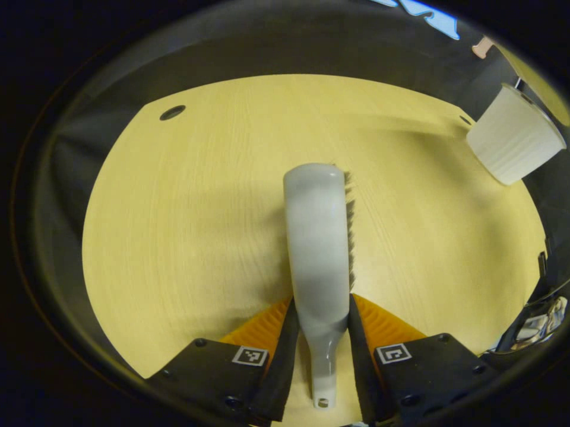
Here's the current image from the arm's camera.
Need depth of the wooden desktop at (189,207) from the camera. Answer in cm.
about 18.7 cm
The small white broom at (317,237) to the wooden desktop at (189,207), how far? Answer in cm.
about 14.9 cm
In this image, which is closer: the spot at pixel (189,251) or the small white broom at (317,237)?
the small white broom at (317,237)
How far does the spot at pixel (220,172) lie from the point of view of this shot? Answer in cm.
about 20.4 cm
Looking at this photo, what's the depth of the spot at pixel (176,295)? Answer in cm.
about 15.0 cm
